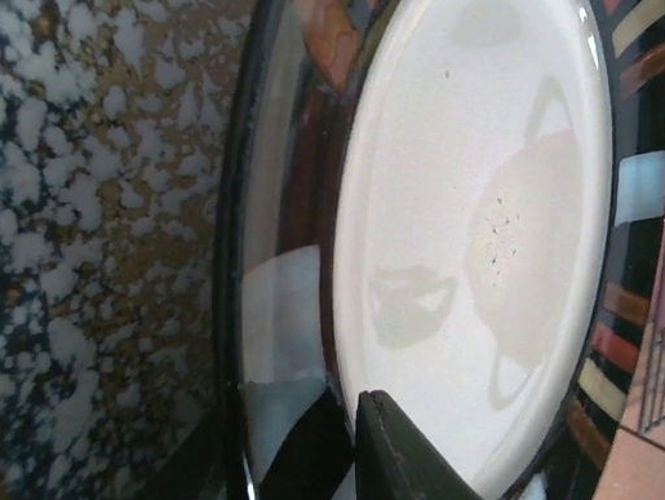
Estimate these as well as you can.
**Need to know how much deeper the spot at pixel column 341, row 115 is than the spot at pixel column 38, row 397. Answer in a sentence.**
From the camera, the spot at pixel column 341, row 115 is more distant than the spot at pixel column 38, row 397 by 0.9 in.

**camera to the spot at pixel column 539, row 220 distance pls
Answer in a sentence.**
The image puts the spot at pixel column 539, row 220 at a depth of 6.6 in.

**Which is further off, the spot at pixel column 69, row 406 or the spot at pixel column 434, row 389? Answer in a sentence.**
When the spot at pixel column 69, row 406 and the spot at pixel column 434, row 389 are compared by camera distance, the farther is the spot at pixel column 434, row 389.

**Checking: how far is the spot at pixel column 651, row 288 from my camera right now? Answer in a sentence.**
The spot at pixel column 651, row 288 has a depth from the camera of 8.6 in.

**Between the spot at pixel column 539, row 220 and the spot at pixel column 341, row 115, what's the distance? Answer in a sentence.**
The 3D distance between the spot at pixel column 539, row 220 and the spot at pixel column 341, row 115 comes to 4.3 in.

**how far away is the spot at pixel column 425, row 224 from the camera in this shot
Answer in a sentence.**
The image puts the spot at pixel column 425, row 224 at a depth of 4.8 in.

